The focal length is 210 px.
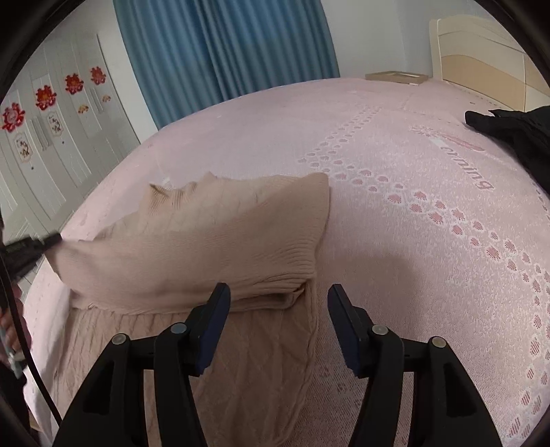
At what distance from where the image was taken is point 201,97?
4.950 feet

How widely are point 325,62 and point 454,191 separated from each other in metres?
1.799

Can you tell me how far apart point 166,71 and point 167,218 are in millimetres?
1952

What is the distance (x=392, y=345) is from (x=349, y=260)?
9.9 cm

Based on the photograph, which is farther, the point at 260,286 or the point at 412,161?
the point at 412,161

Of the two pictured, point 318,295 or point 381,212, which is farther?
point 381,212

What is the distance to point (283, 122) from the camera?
1.489ft

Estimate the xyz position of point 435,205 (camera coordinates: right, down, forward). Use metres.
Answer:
(0.160, -0.029, 0.173)

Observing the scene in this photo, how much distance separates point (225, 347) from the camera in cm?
12.4

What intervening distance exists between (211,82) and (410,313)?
200.5 centimetres

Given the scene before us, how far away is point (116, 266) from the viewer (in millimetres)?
201

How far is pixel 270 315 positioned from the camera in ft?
0.446

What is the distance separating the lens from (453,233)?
145 millimetres

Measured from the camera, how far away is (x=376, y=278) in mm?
141

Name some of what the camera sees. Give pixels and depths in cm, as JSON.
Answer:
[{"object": "pink bedspread", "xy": [413, 206], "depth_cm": 18.0}, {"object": "beige knit sweater", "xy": [206, 241], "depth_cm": 19.0}]

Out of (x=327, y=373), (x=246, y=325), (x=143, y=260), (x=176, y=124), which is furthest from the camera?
(x=176, y=124)

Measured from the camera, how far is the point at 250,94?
1061 millimetres

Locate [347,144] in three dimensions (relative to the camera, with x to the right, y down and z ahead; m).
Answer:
(0.108, -0.142, 0.301)
